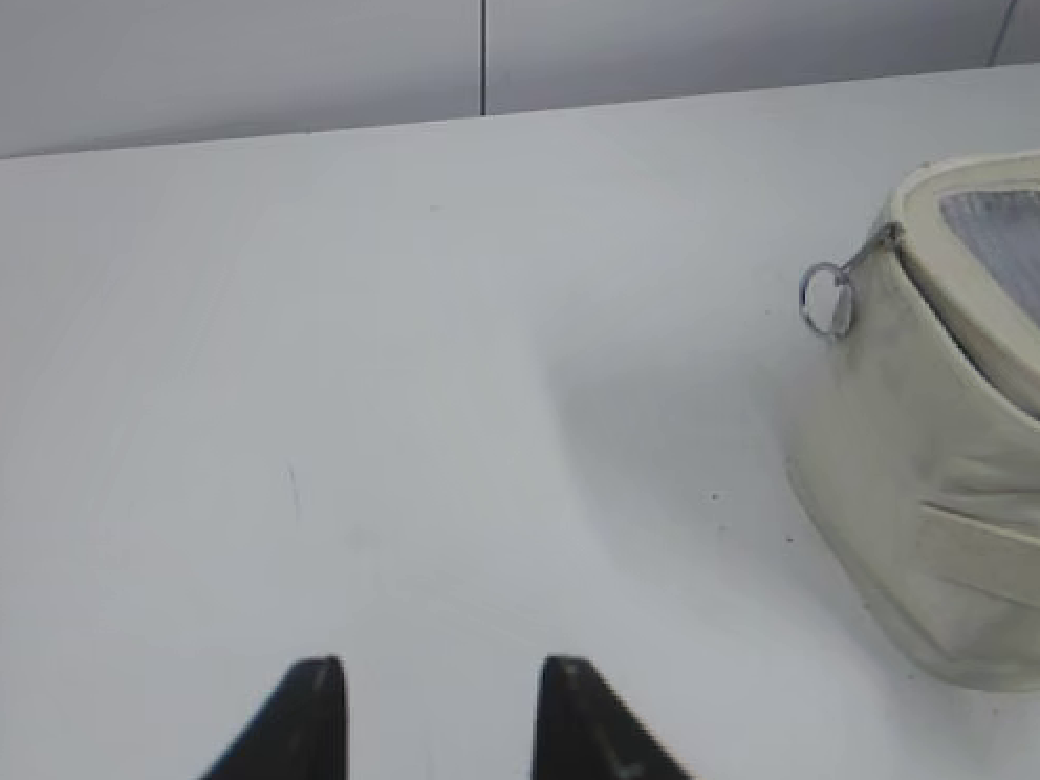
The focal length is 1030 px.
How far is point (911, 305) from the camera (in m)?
0.346
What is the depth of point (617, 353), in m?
0.537
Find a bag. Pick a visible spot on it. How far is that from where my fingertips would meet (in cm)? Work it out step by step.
Where the fingertips would meet: at (436, 759), depth: about 12.0 cm
Bag: at (938, 447), depth: about 34.4 cm
Ahead = object depth - fingertip depth = 34.4 - 12.0 = 22.4 cm
Right of the fingertips: about 17.1 cm
Down from the fingertips: about -3.8 cm
Distance = sqrt(ahead^2 + right^2 + down^2) = sqrt(22.4^2 + 17.1^2 + (-3.8)^2) = 28.4 cm
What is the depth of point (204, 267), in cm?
60.7
